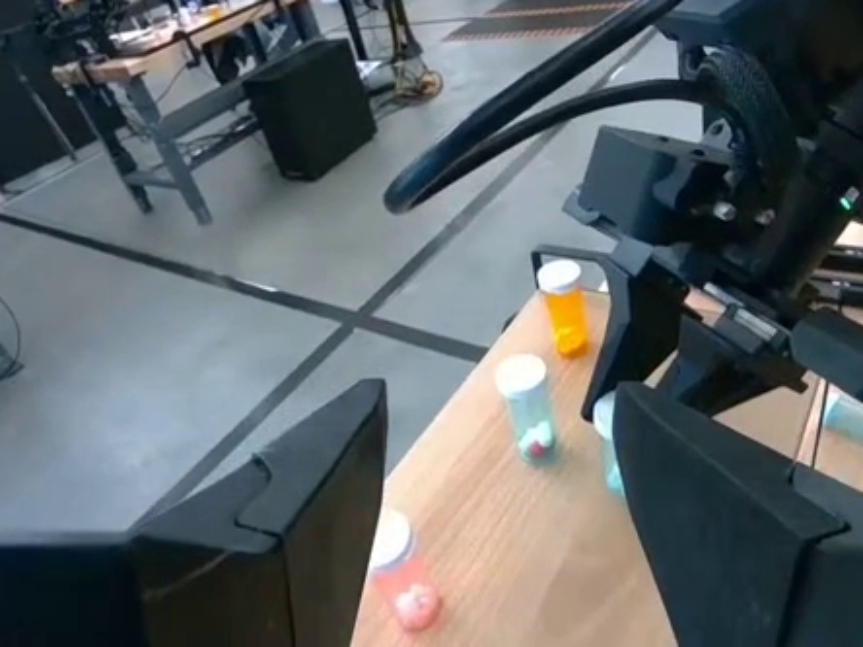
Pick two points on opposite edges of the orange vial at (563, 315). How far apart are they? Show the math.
True span ≈ 6.6 cm
Edge pixels: (556, 260), (569, 357)
Span in pixels = √((569 - 556)² + (357 - 260)²) = 98 px
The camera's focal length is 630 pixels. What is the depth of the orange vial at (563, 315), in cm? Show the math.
Depth = focal length × true span / span in pixels = 630 × 6.6 / 98 = 42.4 cm
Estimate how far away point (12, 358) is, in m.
2.56
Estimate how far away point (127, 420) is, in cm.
210.5
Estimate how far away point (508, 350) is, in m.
0.43
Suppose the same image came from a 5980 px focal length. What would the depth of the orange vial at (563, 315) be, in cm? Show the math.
Depth = focal length × true span / span in pixels = 5980 × 6.6 / 98 = 402.7 cm
